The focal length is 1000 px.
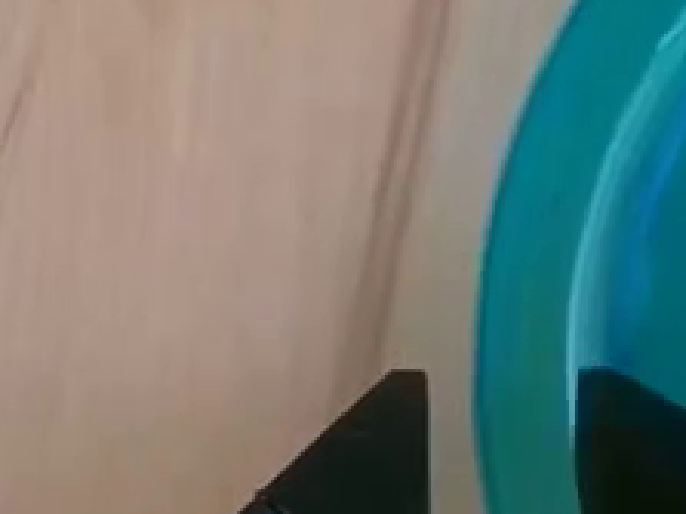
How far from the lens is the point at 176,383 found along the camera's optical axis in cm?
11.7

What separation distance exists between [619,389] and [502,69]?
0.141 ft

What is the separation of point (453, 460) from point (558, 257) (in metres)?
0.03

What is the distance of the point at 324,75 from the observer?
12.0cm

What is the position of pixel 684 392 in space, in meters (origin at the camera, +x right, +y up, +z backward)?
(0.041, -0.016, -0.119)

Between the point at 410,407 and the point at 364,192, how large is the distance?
3.2 centimetres

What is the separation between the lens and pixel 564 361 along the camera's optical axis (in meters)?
0.12

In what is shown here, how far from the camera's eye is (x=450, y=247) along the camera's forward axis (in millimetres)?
118

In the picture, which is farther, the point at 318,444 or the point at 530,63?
the point at 530,63

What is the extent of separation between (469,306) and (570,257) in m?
0.01

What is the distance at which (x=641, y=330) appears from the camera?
0.390 ft

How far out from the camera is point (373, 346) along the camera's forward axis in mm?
117

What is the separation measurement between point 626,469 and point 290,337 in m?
0.04

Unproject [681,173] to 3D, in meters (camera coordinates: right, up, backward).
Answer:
(0.041, 0.010, -0.118)

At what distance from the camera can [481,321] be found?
118 mm

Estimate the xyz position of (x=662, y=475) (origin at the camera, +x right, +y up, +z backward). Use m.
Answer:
(0.026, -0.017, -0.078)

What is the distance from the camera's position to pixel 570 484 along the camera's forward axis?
119 millimetres

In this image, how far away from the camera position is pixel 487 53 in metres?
0.12
